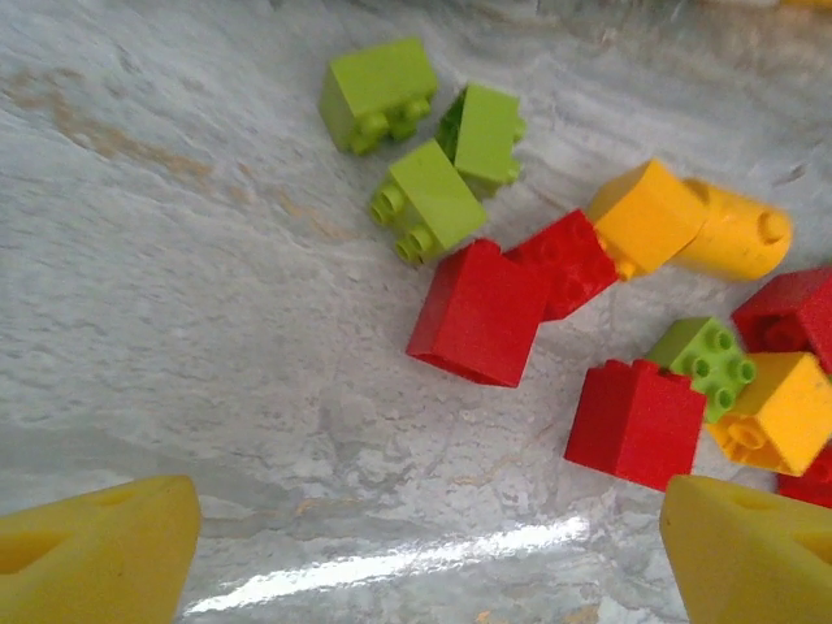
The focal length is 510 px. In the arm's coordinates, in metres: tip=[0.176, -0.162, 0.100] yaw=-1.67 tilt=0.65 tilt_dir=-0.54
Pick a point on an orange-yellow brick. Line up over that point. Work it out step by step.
Orange-yellow brick: at (645, 215)
Where the gripper would land: (350, 445)
Offset right in the image ≈ 0.105 m
Offset up in the image ≈ 0.083 m
Image right, in the arm's axes = (cos(yaw), sin(yaw)) = (cos(-1.67), sin(-1.67)) = (-0.099, -0.995)
Image up, in the arm's axes = (-sin(yaw), cos(yaw)) = (0.995, -0.099)
Move = offset right · image right + offset up · image up = 0.105 · (-0.099, -0.995) + 0.083 · (0.995, -0.099) = (0.072, -0.113) m
Target = tip + move = (0.176, -0.162) + (0.072, -0.113) = (0.248, -0.275) m
Length of the move = √(0.072² + (-0.113)²) = 0.134 m
Already lined up (within 0.02 m)? 0.134 ≥ 0.02, so no
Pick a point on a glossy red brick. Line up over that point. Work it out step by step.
Glossy red brick: at (637, 423)
Where the gripper would land: (350, 445)
Offset right in the image ≈ 0.094 m
Offset up in the image ≈ 0.007 m
Image right, in the arm's axes = (cos(yaw), sin(yaw)) = (cos(-1.67), sin(-1.67)) = (-0.099, -0.995)
Image up, in the arm's axes = (-sin(yaw), cos(yaw)) = (0.995, -0.099)
Move = offset right · image right + offset up · image up = 0.094 · (-0.099, -0.995) + 0.007 · (0.995, -0.099) = (-0.002, -0.094) m
Target = tip + move = (0.176, -0.162) + (-0.002, -0.094) = (0.174, -0.256) m
Length of the move = √((-0.002)² + (-0.094)²) = 0.094 m
Already lined up (within 0.02 m)? 0.094 ≥ 0.02, so no
